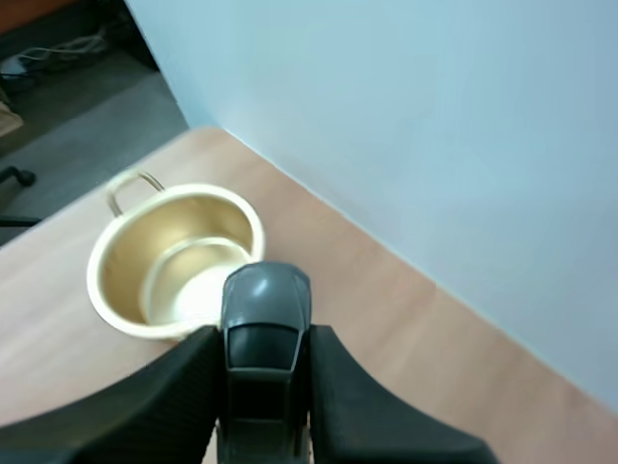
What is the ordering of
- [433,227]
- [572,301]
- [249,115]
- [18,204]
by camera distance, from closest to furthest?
[572,301], [433,227], [249,115], [18,204]

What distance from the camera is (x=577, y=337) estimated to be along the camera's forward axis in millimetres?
279

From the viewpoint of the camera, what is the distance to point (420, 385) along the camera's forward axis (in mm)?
330

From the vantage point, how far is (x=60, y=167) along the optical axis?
1.67 m

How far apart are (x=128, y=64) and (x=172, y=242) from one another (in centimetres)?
211.8

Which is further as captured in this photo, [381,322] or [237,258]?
[237,258]

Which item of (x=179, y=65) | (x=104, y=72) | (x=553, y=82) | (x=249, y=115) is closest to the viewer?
(x=553, y=82)

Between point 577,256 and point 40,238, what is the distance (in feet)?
1.81

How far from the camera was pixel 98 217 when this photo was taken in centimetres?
48.9

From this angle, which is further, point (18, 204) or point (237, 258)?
point (18, 204)

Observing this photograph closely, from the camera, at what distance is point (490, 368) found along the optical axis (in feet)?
1.08

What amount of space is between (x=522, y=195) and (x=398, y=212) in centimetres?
13.4

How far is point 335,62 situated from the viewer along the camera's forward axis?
0.30 meters

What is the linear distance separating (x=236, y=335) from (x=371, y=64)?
0.23m

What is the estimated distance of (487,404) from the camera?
0.32 meters

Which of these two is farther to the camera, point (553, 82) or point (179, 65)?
point (179, 65)

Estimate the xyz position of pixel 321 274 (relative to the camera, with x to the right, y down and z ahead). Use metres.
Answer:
(0.013, 0.044, 0.405)

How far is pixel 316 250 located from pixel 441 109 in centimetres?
21.6

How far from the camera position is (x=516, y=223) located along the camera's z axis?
258 mm

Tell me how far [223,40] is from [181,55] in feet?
0.51

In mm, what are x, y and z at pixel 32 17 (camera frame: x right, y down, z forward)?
(-1400, -1088, 1973)

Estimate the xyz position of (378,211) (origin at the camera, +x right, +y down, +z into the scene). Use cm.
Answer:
(7.0, -2.0, 39.0)

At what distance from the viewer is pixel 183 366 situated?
0.283 feet
